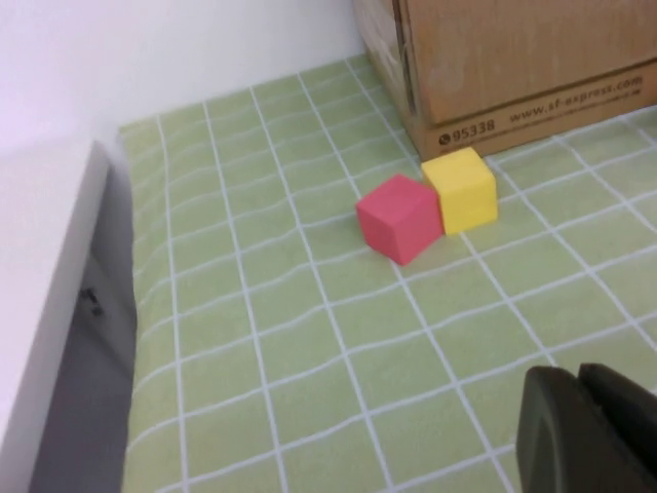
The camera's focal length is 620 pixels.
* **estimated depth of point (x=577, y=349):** 0.31 m
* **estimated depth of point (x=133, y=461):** 0.33 m
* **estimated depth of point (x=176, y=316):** 0.40 m
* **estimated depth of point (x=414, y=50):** 0.38 m
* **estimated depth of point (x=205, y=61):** 0.60 m
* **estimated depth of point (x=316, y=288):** 0.39 m
